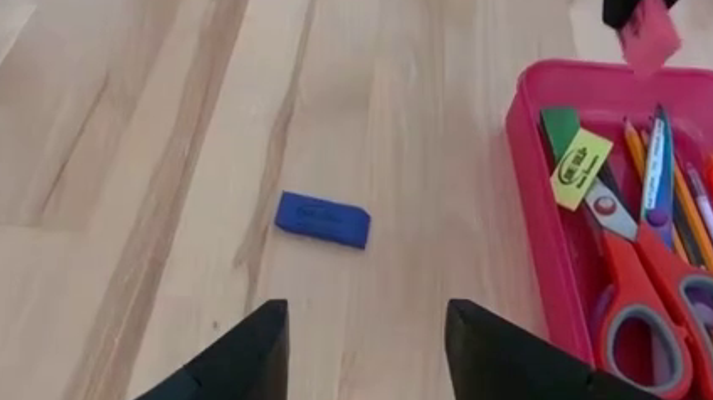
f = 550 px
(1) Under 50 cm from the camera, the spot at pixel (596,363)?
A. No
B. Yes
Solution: B
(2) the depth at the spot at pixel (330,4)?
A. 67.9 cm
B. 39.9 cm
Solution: B
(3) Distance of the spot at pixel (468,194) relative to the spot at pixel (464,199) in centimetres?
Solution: 0.5 cm
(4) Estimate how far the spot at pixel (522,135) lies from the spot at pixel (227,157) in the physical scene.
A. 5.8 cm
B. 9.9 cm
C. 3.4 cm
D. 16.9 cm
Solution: D
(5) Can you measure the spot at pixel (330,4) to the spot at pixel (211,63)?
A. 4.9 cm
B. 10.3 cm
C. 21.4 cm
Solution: B
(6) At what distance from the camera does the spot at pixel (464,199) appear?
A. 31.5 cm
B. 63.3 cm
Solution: A
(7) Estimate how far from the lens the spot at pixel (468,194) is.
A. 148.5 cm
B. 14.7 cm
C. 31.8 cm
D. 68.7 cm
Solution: C
